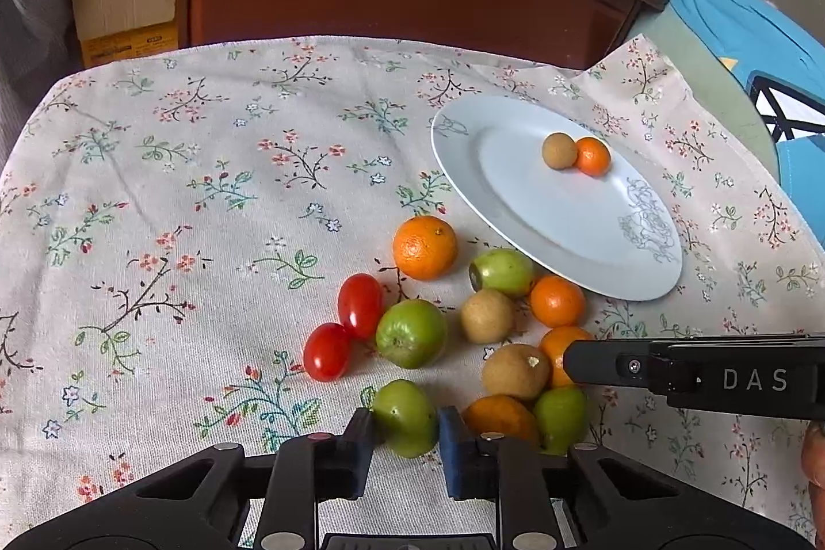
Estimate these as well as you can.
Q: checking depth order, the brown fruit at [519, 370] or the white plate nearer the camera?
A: the brown fruit
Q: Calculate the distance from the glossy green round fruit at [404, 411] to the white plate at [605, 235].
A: 20.1 centimetres
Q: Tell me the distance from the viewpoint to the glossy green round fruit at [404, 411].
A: 15.2 centimetres
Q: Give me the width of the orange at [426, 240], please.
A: 3.1 centimetres
